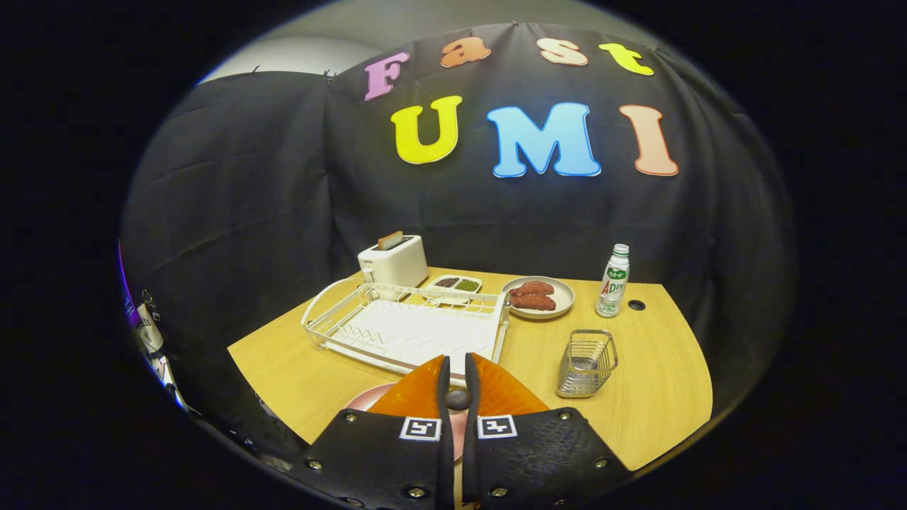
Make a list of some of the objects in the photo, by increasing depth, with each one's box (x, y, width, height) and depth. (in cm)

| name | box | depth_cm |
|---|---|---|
| metal wire basket | [556, 329, 62, 69] | 33.2 |
| white bottle | [596, 244, 33, 74] | 42.9 |
| white dish rack | [303, 283, 206, 104] | 50.2 |
| blue foam letter | [487, 103, 114, 75] | 55.0 |
| white plate | [502, 276, 73, 43] | 57.7 |
| white toaster | [358, 235, 70, 53] | 67.0 |
| yellow foam letter | [390, 96, 72, 68] | 78.0 |

